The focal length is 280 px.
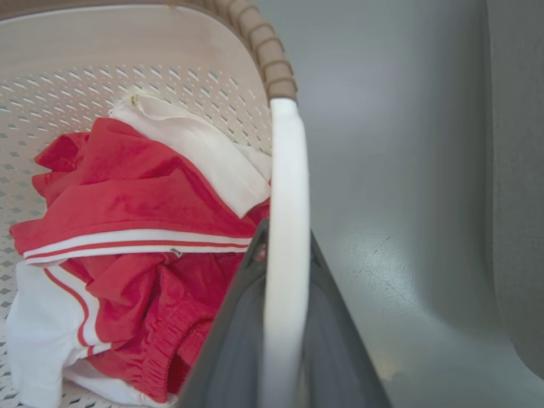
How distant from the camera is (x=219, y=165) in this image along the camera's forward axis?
0.655 ft

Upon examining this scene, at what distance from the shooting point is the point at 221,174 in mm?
198

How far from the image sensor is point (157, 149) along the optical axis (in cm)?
19.6

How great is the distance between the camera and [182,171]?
0.199m
